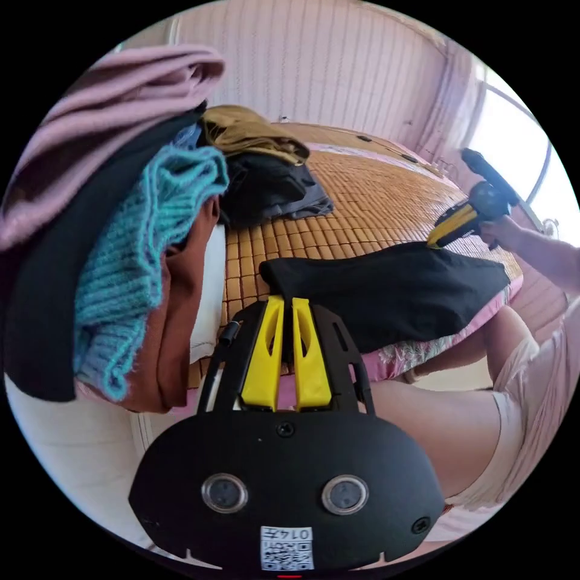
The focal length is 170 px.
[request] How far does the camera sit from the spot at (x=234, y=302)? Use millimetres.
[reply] about 272 mm
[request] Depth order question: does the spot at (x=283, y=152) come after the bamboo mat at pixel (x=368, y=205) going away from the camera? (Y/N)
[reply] N
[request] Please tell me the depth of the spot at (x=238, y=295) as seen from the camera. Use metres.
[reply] about 0.278 m
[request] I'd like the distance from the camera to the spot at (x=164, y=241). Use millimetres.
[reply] about 109 mm
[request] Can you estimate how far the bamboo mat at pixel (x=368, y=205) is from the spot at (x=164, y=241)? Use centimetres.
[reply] about 53.1 cm
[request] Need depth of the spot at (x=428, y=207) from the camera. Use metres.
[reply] about 0.546 m
